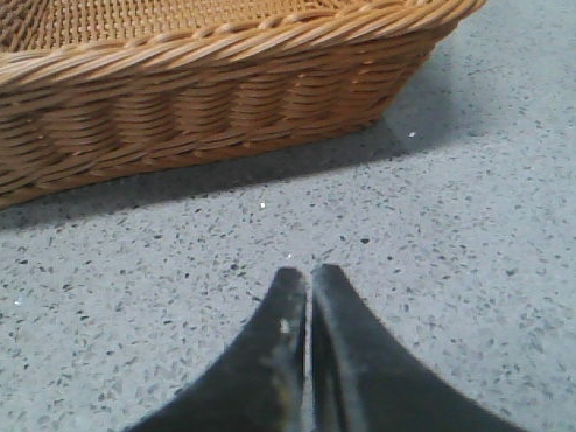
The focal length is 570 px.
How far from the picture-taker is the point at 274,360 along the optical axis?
7.8 centimetres

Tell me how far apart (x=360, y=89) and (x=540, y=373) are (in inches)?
4.69

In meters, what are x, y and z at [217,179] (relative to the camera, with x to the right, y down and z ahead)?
(-0.029, -0.015, 0.233)

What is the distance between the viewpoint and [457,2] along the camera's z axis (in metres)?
0.19

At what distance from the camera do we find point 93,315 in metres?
0.18

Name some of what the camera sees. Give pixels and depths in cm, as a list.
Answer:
- brown wicker basket (187, 89): 19.6 cm

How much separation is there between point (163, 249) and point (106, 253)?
20 millimetres

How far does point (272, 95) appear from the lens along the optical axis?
0.21 meters

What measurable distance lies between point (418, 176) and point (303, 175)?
45 mm

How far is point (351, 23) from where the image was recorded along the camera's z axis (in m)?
0.18

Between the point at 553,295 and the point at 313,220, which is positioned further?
the point at 313,220

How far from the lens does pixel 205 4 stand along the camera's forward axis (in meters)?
0.36

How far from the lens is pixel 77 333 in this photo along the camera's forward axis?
17.8 centimetres

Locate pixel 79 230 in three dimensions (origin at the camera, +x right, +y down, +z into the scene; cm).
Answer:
(-7.6, 0.5, 21.5)

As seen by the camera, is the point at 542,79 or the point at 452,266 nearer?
the point at 452,266

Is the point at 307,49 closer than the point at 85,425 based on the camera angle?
No

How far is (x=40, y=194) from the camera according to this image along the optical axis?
22.8cm

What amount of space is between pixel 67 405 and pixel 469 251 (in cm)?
12.7
